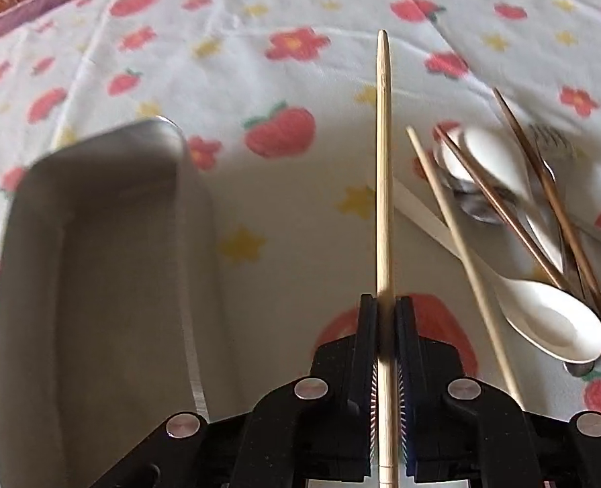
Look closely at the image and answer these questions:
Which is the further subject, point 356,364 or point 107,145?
point 107,145

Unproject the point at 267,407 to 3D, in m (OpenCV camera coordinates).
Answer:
(-0.008, 0.032, 0.078)

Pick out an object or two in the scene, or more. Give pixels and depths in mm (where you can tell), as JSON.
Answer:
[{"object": "pale bamboo chopstick", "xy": [383, 179]}, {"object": "metal tray", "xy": [52, 286], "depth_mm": 229}, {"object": "white soup spoon", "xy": [556, 320], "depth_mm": 176}]

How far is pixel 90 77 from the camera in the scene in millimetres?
353

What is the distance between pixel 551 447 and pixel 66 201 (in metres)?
0.283

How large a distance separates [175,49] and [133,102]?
7.6 centimetres

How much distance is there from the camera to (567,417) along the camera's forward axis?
15.6 centimetres

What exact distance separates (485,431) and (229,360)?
14.7 centimetres

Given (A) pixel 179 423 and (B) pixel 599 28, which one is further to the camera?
(B) pixel 599 28

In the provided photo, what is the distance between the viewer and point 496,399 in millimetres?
71

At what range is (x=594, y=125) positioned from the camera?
239 mm

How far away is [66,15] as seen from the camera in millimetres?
464

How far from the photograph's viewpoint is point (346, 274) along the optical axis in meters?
0.214

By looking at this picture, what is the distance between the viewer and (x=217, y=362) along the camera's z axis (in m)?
0.172

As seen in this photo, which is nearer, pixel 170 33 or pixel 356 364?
pixel 356 364

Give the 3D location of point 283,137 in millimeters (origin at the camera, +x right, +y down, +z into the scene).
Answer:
(-12, -70, 269)

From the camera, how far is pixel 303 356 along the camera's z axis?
19.6cm

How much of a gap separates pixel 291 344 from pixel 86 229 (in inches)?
6.27
